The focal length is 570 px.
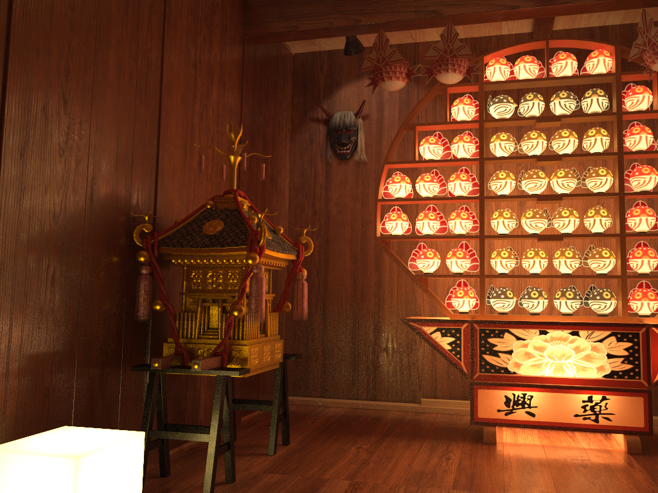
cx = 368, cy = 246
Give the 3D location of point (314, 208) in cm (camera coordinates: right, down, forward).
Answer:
(-39, -27, 407)

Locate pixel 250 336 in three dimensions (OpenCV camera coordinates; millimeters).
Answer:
(-489, 372, 2343)

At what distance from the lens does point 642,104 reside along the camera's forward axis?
120 inches

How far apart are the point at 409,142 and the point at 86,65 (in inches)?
89.7

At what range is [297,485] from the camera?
219 cm

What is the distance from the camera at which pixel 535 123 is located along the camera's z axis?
322 centimetres

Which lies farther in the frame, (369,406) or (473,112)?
(369,406)

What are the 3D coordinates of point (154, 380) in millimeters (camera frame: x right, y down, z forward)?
(-830, 519, 2200)

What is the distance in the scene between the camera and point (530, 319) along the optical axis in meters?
3.07

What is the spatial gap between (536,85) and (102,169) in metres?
2.33

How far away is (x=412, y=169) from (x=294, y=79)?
113cm

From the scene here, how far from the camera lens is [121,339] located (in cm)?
229

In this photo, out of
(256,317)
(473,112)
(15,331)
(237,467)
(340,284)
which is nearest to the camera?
(15,331)

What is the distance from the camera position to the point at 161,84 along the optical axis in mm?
2562

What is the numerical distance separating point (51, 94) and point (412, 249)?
8.03 feet

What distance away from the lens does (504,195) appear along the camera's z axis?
10.4 feet

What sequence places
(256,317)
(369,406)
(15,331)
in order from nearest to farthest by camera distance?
(15,331), (256,317), (369,406)

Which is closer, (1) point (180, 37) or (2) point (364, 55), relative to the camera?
(1) point (180, 37)

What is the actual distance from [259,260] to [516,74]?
6.31ft

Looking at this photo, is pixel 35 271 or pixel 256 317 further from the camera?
pixel 256 317

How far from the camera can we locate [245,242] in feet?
7.43

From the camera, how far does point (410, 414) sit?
359 cm

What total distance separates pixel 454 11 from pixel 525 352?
188cm
